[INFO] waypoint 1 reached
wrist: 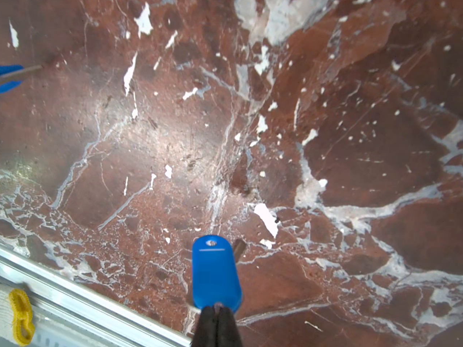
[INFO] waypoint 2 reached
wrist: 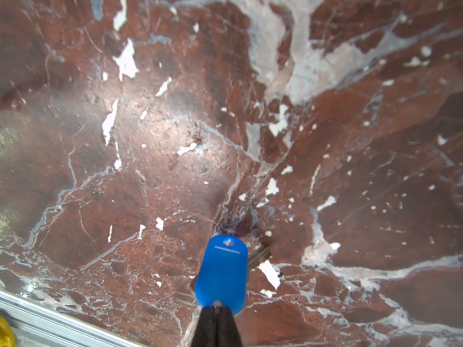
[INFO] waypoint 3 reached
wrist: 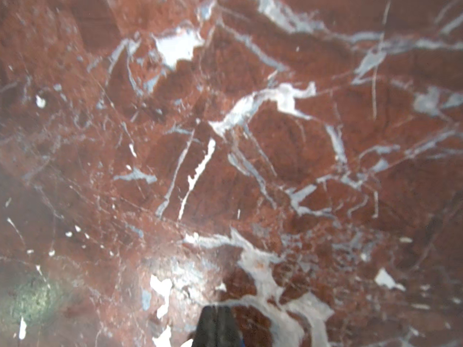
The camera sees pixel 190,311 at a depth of 106 millimeters.
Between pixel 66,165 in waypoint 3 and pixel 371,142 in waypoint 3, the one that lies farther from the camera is pixel 66,165 in waypoint 3.
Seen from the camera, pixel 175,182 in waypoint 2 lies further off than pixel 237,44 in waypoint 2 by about 33 millimeters.
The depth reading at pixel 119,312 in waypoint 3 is 112 millimeters.
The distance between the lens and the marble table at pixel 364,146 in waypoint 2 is 109 millimeters.
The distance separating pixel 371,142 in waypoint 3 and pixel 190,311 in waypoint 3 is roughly 97 millimeters.
